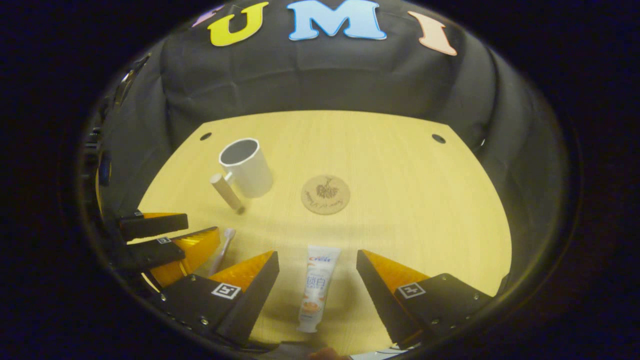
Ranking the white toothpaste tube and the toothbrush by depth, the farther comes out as the toothbrush.
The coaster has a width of 8.3 centimetres.
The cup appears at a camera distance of 21.5 centimetres.
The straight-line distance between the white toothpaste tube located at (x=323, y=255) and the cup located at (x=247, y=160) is 18.1 centimetres.
